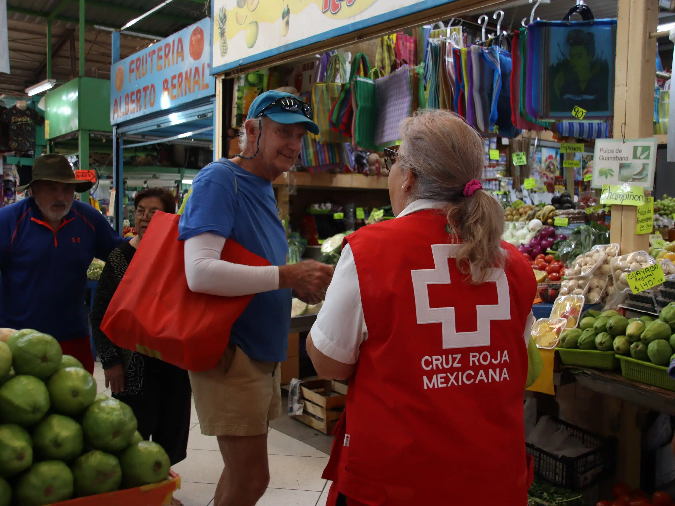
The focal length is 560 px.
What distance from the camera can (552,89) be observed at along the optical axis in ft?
10.4

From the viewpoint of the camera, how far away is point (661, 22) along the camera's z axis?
7684 millimetres

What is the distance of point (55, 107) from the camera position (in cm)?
773

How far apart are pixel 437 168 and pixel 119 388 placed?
1.95 meters

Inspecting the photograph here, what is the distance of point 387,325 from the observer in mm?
1210

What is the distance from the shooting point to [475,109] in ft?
11.6

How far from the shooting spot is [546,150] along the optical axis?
6.87 metres

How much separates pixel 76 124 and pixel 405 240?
22.3ft

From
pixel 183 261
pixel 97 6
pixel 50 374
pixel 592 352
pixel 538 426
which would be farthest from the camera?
pixel 97 6

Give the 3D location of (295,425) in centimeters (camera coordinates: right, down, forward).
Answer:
(-31, 126, 414)

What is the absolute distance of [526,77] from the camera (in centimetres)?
328

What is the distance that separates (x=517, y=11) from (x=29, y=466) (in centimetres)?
701

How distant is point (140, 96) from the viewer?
5650mm

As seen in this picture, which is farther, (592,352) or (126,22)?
(126,22)

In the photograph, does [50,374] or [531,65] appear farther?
[531,65]

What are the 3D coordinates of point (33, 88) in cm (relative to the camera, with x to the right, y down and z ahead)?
(-449, -243, 833)

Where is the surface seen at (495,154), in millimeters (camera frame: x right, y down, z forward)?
(1461, -913, 5210)

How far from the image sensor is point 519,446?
1.30 m

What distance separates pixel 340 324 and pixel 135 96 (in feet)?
17.3

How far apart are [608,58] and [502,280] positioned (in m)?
2.27

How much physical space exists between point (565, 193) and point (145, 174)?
7352mm

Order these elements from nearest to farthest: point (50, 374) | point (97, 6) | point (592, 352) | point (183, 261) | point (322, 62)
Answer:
1. point (50, 374)
2. point (183, 261)
3. point (592, 352)
4. point (322, 62)
5. point (97, 6)

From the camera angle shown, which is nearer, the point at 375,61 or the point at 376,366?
the point at 376,366
